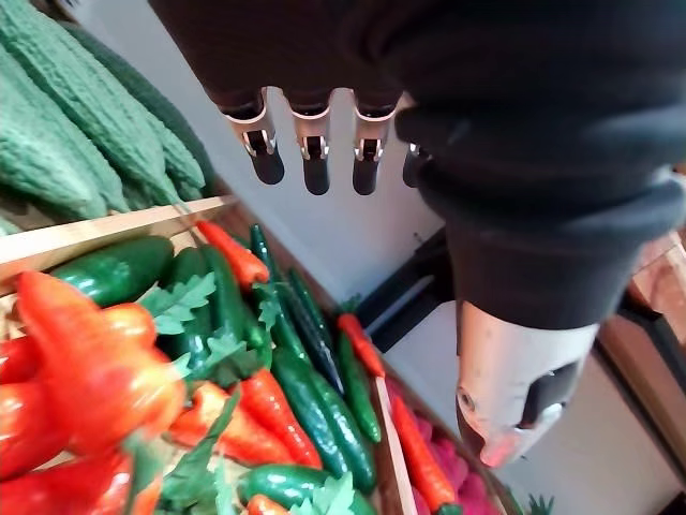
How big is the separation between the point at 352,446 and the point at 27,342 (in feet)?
1.01

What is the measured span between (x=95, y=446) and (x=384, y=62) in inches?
7.76

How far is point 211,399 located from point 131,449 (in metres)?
0.11

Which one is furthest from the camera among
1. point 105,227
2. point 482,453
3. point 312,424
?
point 312,424

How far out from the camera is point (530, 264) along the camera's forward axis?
0.224ft

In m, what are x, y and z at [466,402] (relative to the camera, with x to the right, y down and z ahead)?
(0.039, 0.046, 0.112)

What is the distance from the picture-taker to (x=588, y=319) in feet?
0.25

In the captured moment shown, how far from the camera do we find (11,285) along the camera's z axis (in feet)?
0.67

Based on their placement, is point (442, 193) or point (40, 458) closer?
point (442, 193)

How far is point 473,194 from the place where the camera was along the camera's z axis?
66mm

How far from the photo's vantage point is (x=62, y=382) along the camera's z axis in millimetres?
160

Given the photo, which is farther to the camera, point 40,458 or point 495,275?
point 40,458

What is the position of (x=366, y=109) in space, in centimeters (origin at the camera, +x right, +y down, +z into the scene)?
(0.6, -6.9, 14.3)

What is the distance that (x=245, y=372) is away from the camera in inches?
12.11

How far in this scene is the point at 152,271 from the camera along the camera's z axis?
0.31 metres

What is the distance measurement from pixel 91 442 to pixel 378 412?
1.264 feet

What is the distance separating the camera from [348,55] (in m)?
0.07

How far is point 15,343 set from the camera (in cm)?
17.8

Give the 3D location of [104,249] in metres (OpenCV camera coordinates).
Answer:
(-0.209, -0.015, 0.275)

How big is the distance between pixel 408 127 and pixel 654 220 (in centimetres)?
4.8

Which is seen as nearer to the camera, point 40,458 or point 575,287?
point 575,287

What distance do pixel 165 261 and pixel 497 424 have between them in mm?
337

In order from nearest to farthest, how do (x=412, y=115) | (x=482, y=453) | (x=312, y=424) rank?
(x=412, y=115)
(x=482, y=453)
(x=312, y=424)
